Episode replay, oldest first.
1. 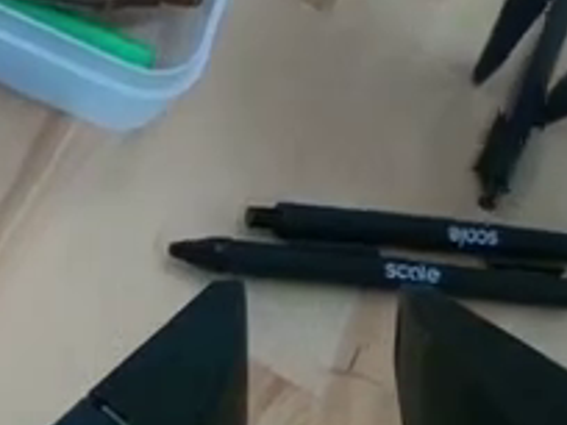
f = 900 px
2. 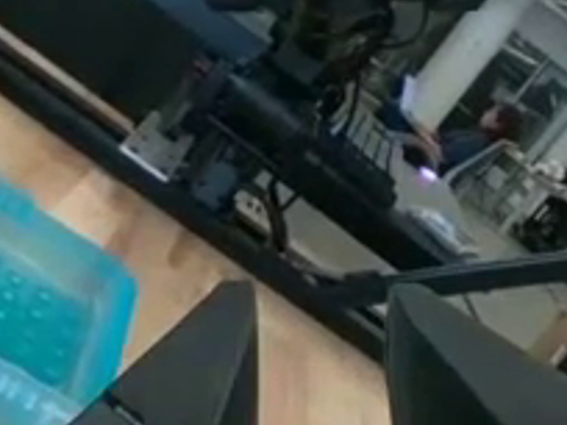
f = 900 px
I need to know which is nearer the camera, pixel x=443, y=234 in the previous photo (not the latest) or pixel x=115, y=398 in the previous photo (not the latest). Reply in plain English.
Pixel x=115, y=398 in the previous photo (not the latest) is nearer.

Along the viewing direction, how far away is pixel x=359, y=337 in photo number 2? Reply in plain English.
Its depth is about 869 mm.

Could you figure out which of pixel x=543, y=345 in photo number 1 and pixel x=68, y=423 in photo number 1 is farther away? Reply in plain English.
Looks like pixel x=543, y=345 in photo number 1.

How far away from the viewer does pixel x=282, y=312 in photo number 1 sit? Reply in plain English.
Its depth is about 259 mm.

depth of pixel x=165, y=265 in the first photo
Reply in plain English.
About 250 mm from the camera.

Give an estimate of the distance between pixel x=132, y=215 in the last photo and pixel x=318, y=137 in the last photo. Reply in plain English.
Estimated: 179 mm.

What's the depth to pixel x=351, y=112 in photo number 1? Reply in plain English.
I'd estimate 305 mm.

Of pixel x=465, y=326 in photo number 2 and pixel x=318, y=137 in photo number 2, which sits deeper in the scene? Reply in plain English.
That would be pixel x=318, y=137 in photo number 2.

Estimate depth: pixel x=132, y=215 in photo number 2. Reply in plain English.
It's 800 mm away.

